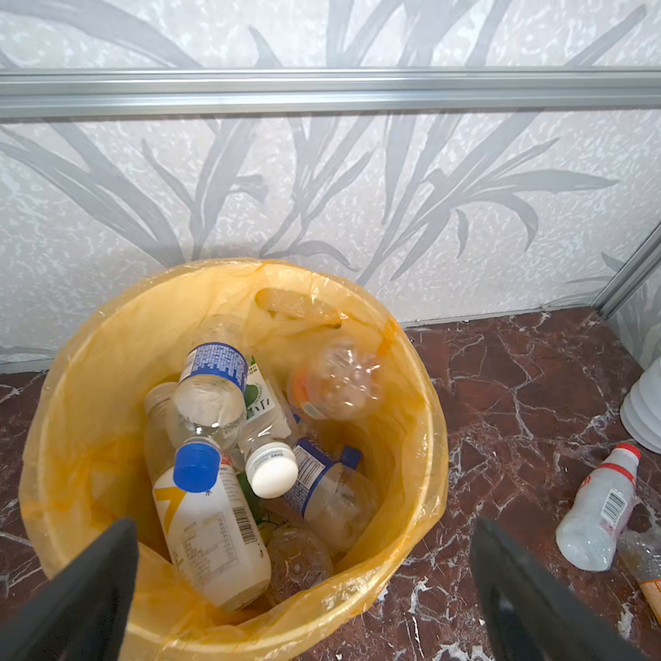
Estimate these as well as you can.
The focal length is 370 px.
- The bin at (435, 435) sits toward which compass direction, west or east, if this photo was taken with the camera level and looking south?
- West
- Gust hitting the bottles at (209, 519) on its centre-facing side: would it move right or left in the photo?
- Left
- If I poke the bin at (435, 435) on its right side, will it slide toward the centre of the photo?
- Yes
